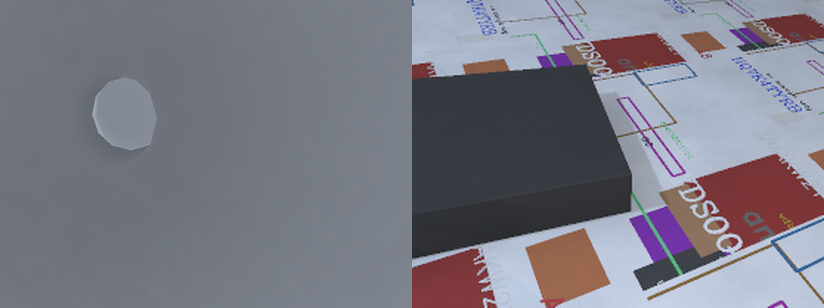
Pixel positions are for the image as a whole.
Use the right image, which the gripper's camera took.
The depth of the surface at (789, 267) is 10.1 inches.
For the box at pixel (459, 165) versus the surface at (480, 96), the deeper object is the surface at (480, 96).
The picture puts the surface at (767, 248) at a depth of 10.5 inches.
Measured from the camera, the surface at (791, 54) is 18.6 inches away.
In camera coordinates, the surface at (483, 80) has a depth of 13.6 inches.
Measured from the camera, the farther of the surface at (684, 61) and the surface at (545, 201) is the surface at (684, 61).
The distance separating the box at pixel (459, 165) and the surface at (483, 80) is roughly 3.7 inches.
